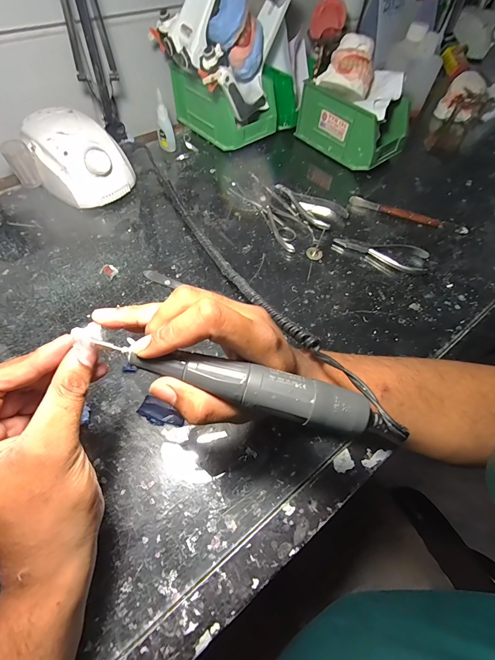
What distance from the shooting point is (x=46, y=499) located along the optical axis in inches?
6.23

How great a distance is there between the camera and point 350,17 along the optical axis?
0.657 m

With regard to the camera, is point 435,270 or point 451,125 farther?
point 451,125

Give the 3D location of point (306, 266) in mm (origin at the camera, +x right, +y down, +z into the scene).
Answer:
(78, -83, 410)

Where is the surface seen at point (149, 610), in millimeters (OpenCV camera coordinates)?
(-72, 204, 222)

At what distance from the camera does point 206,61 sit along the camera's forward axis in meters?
0.421

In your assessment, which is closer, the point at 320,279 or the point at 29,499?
the point at 29,499

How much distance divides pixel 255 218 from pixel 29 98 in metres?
0.379

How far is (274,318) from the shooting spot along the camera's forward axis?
0.270 meters

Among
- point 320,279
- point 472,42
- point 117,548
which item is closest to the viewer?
point 117,548

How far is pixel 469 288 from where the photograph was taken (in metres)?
0.400

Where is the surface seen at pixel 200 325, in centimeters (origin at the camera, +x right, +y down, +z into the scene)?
(-2.4, -0.2, 15.9)

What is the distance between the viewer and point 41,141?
1.317 feet

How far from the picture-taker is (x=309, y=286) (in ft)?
1.287

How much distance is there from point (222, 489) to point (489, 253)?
473 millimetres

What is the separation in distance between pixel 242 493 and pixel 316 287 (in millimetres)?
251

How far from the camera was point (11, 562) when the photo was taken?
0.156 metres

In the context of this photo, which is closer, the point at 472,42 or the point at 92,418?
the point at 92,418

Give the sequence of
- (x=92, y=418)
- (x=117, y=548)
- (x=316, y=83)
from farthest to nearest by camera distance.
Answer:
(x=316, y=83) → (x=92, y=418) → (x=117, y=548)

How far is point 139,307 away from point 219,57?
1.351 feet

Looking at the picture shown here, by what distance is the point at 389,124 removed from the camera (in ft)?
1.756

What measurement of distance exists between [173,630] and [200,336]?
0.220 m

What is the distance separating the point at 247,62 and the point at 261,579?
0.640 metres
